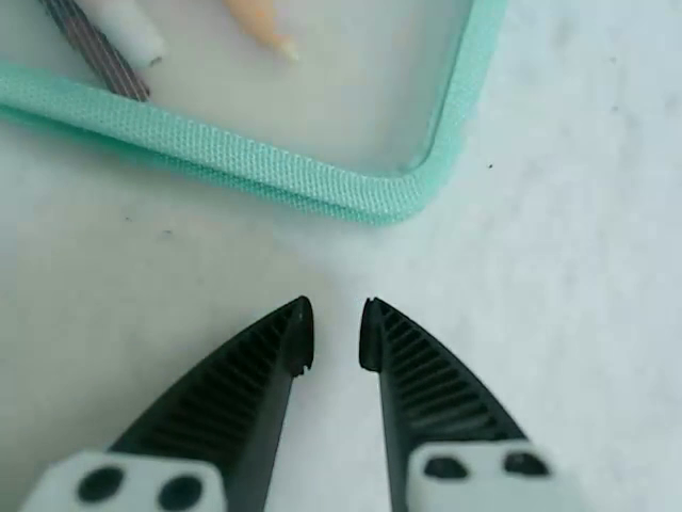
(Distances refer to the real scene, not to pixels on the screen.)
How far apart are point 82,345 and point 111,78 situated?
0.08 m

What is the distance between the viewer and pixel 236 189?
0.530 feet

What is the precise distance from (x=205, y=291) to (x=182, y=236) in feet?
0.06

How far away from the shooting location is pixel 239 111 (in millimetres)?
165

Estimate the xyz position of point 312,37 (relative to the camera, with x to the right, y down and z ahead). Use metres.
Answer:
(-0.008, -0.074, 0.170)

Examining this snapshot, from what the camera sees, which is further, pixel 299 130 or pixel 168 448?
pixel 299 130

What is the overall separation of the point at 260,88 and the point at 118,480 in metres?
0.13

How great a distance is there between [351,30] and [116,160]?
92mm

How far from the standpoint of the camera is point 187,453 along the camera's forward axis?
0.08 meters

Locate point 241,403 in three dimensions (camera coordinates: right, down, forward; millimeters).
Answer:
(-19, 31, 97)

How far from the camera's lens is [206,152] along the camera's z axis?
145mm

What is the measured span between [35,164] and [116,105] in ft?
0.12

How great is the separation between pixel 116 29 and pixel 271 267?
8.7 cm

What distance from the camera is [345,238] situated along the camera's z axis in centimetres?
16.5

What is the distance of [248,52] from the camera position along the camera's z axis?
16.7 centimetres

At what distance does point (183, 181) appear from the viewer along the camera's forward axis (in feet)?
0.53

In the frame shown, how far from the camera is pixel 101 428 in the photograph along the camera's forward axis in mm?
152

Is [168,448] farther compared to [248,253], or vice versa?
[248,253]

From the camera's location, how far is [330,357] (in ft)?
0.53

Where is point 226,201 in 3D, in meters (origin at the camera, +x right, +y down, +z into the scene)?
(-0.036, -0.016, 0.161)

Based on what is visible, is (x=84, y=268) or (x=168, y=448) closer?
(x=168, y=448)
